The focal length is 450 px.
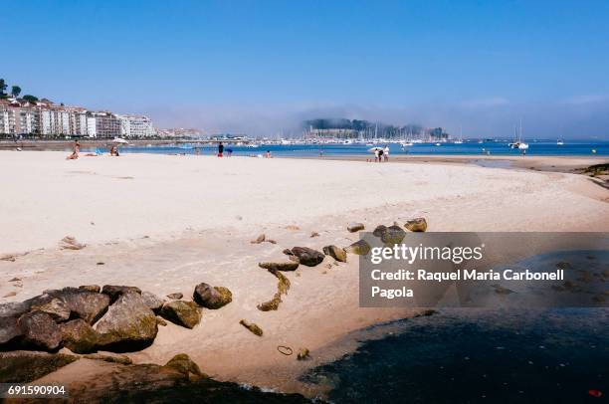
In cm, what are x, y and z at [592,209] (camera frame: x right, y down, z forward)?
(1374, 36, 2141)

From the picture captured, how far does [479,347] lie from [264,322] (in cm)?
391

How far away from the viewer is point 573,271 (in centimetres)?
1236

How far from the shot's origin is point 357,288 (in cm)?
1058

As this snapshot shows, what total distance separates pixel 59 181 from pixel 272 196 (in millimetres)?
11198

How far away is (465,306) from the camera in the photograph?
9945mm

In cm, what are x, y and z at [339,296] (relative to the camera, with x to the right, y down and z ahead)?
(79, 211, 1006)

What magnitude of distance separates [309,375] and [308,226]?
8165 mm

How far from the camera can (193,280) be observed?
925 cm

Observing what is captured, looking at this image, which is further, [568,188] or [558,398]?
[568,188]

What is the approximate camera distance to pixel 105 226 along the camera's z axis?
1341cm

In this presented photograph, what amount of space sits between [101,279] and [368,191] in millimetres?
16305

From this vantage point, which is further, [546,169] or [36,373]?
[546,169]

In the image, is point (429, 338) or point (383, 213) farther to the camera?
point (383, 213)

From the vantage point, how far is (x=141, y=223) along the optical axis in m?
14.0

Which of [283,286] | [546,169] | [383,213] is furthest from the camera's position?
[546,169]

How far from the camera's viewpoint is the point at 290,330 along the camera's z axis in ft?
27.5

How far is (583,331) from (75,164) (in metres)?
34.8

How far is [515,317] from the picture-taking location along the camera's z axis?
9.31 metres

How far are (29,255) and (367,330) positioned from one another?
310 inches

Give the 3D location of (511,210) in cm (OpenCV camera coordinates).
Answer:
(923, 38, 1997)

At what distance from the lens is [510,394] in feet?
21.2

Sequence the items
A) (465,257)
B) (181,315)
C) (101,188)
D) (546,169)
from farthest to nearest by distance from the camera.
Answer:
1. (546,169)
2. (101,188)
3. (465,257)
4. (181,315)
